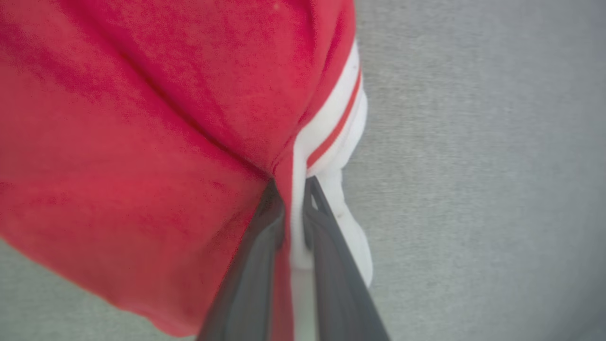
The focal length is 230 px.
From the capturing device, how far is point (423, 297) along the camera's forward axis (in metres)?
0.15

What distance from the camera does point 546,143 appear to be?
6.42 inches

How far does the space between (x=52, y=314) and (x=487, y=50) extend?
293 mm

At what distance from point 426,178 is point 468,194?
0.04m

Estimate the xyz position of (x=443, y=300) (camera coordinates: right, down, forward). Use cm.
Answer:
(10.0, 9.6, 15.7)

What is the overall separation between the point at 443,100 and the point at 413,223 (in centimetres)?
7.8

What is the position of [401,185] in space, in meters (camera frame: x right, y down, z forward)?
(0.060, 0.013, 0.137)

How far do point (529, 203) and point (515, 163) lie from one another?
0.04m

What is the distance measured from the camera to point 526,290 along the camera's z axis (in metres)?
0.18

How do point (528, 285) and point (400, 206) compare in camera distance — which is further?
point (528, 285)

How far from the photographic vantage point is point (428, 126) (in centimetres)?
13.8

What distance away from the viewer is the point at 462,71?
0.463 feet

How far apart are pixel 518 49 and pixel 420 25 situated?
3.21 inches

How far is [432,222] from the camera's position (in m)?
0.14

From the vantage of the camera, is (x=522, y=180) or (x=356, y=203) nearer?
(x=356, y=203)

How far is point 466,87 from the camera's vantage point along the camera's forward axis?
0.14 meters

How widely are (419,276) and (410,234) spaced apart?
3.2 cm

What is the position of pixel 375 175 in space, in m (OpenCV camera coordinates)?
(0.043, 0.007, 0.133)

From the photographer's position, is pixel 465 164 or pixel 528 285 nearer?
pixel 465 164

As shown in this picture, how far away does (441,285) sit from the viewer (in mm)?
154

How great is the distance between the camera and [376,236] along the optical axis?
0.14 m
